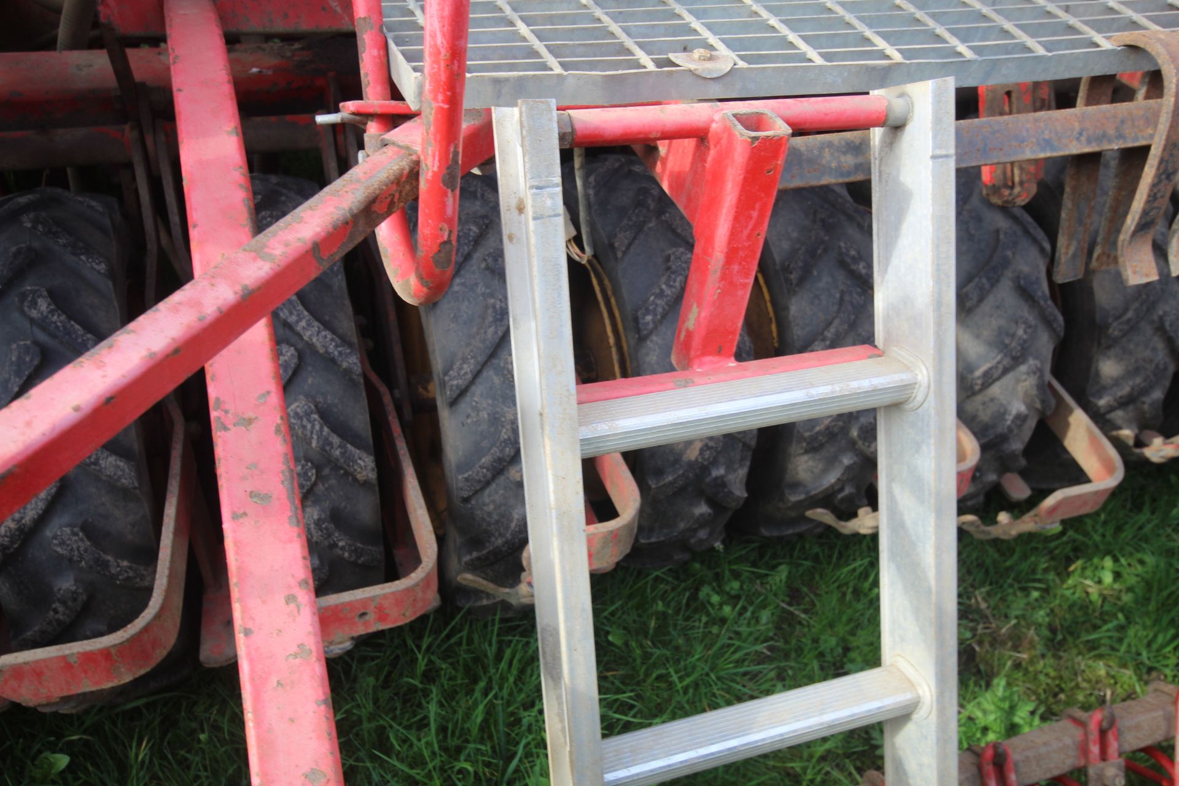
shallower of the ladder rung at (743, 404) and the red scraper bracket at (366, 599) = the ladder rung
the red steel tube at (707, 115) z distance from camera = 4.1 ft
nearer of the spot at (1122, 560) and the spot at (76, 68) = the spot at (76, 68)
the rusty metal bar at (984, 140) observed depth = 4.8 ft
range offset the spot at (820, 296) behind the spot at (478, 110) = 1.3 ft
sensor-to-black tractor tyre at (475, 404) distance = 5.2 ft
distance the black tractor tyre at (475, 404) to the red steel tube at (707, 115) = 1.6 ft
